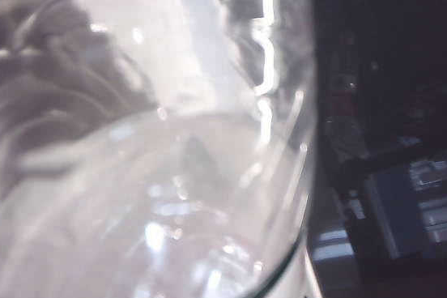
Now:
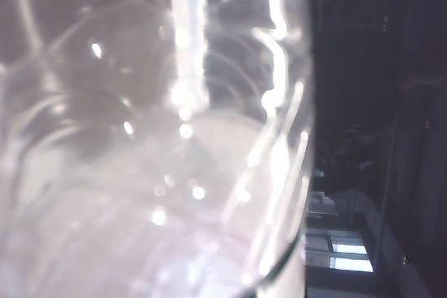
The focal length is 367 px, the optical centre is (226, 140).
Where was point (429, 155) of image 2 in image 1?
out of view
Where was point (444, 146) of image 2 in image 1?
out of view
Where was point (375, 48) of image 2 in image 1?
out of view
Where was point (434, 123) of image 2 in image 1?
out of view
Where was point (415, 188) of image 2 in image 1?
out of view
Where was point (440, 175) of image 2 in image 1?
out of view
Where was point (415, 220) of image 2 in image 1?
out of view
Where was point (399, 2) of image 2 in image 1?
out of view
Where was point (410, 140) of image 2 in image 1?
out of view
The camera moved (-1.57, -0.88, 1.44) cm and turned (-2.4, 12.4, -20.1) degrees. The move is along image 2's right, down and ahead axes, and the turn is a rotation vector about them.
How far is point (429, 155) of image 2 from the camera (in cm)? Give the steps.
In image 1: out of view, so can't triangulate
Estimated depth ≈ 41.4 cm
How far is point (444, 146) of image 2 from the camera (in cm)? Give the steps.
In image 1: out of view, so can't triangulate
Estimated depth ≈ 41.0 cm
